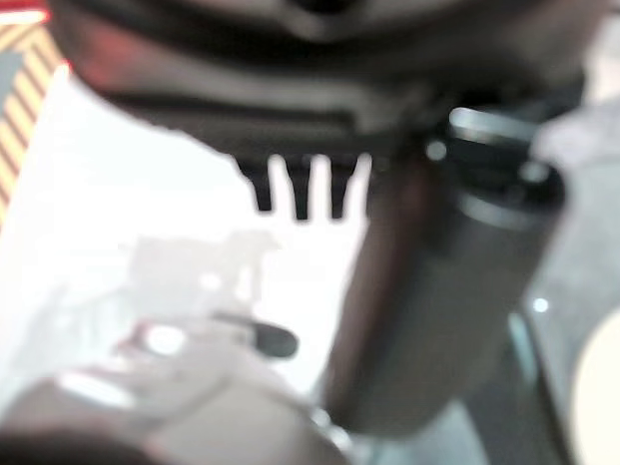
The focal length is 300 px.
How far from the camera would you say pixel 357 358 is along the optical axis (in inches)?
3.12

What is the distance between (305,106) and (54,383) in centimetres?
12.1

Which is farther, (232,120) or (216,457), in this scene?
(216,457)

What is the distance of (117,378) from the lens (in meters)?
0.113

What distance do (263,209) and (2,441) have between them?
0.391 ft

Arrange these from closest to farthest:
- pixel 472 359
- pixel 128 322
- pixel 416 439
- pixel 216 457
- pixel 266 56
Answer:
pixel 266 56, pixel 472 359, pixel 216 457, pixel 416 439, pixel 128 322

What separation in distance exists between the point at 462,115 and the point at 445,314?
1.48 inches

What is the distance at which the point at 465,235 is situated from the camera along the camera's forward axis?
4.9 centimetres

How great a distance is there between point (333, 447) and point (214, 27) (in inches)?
3.95

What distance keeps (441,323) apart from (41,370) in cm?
70.5

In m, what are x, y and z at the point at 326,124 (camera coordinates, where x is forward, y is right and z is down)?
(0.056, 0.003, -0.020)

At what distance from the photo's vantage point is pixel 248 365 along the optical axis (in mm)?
151

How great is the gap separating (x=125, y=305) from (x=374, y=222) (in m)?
0.623

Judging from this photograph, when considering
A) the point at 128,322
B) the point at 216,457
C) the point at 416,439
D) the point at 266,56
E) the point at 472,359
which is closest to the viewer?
the point at 266,56

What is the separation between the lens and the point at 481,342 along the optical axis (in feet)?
0.211

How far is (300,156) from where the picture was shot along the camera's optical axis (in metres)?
0.073

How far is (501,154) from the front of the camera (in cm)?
5.2

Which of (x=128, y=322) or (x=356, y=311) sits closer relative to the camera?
(x=356, y=311)

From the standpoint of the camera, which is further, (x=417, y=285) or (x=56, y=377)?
(x=56, y=377)

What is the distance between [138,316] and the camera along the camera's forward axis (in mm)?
561

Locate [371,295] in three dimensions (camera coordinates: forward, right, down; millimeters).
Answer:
(69, 14, 15)

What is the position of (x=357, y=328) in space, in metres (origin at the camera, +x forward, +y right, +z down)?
(0.076, 0.012, 0.025)

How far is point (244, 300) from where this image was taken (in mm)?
572
